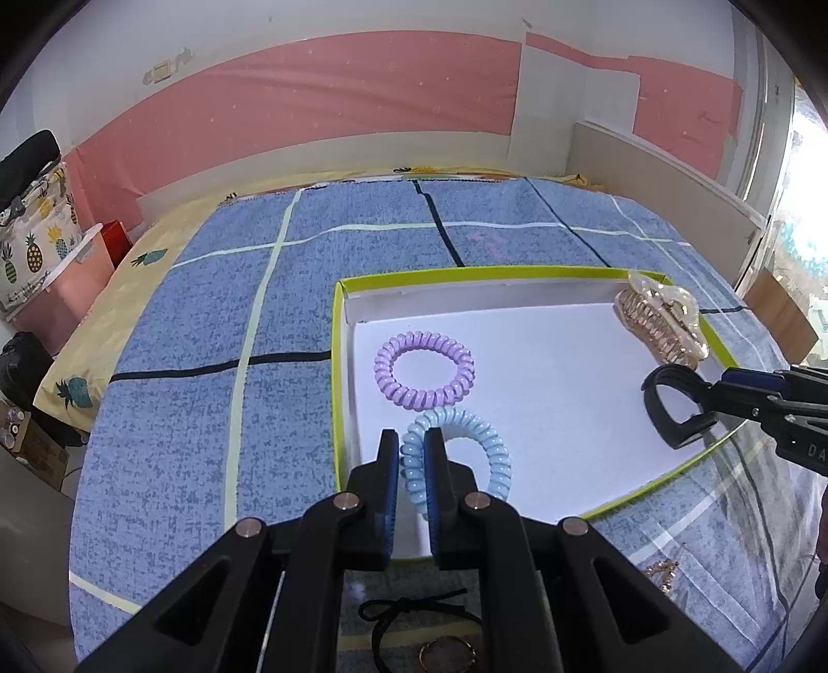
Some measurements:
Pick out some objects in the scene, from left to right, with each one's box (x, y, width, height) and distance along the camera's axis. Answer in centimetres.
1. white shallow box: [332, 267, 401, 291]; 17.3 cm
2. purple spiral hair tie: [374, 331, 101, 81]; 16.0 cm
3. light blue spiral hair tie: [400, 406, 112, 110]; 14.6 cm
4. beige hair claw clip: [614, 270, 95, 100]; 16.5 cm

